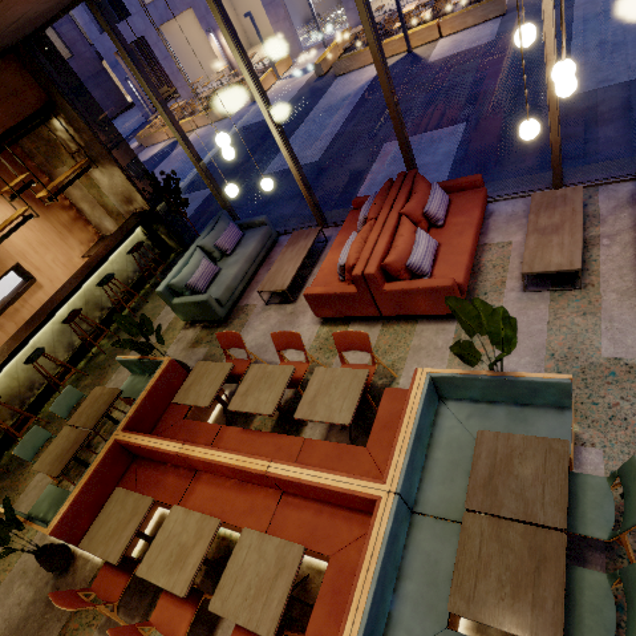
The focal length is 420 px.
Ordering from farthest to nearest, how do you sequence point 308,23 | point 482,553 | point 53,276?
1. point 308,23
2. point 53,276
3. point 482,553

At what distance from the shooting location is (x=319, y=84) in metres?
17.5

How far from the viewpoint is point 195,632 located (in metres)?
3.91

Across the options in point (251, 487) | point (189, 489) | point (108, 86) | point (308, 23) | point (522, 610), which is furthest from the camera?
point (108, 86)

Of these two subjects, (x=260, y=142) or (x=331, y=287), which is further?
(x=260, y=142)

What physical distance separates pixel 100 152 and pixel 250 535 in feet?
27.9

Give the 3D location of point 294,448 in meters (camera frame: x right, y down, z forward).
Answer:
(-0.25, 1.36, 4.37)

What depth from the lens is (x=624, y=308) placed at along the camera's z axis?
4.39m

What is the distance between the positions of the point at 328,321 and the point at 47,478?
16.2ft

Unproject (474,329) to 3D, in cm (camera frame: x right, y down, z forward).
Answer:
(138, 11, 371)

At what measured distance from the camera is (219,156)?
1642 centimetres

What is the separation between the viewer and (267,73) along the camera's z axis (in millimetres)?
21134

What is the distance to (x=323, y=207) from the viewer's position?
32.2ft

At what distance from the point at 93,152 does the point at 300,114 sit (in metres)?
8.65

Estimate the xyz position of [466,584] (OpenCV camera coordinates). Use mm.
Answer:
(954, 1715, 2627)

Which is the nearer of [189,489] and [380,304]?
[189,489]

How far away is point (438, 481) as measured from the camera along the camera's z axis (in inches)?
138

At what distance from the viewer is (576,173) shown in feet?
20.5

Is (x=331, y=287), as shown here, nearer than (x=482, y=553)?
No

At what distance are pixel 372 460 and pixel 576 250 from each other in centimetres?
332

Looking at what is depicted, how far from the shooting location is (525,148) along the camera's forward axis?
26.4ft

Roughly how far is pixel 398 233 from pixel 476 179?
63.3 inches

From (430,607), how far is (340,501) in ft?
3.39
